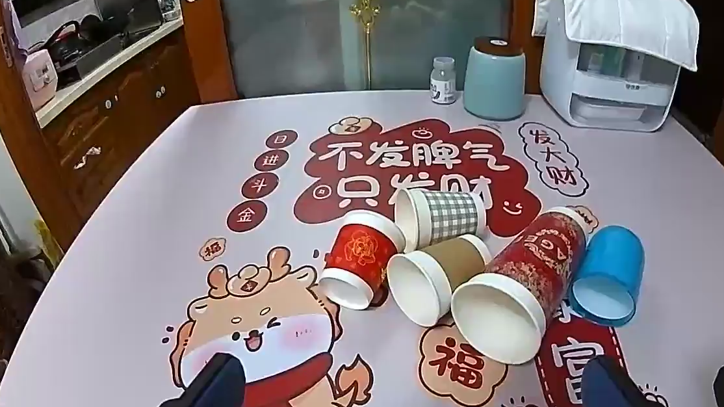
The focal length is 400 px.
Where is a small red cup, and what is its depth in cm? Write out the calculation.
Location: (369, 239)
Endpoints: (336, 303), (382, 216)
Apparent span = √((382 − 336)² + (303 − 216)²) = 98 px
Real span ≈ 9.8 cm
Distance = focal length × real span ÷ apparent span = 400 × 9.8 ÷ 98 = 40.0 cm
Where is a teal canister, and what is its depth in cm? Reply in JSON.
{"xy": [495, 72], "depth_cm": 62.8}
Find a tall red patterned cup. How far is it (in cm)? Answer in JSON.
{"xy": [502, 309], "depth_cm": 32.9}
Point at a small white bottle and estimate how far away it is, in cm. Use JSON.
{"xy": [441, 80], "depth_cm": 70.9}
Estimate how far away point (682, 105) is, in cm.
257.8
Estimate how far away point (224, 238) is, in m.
0.469
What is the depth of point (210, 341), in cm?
36.0
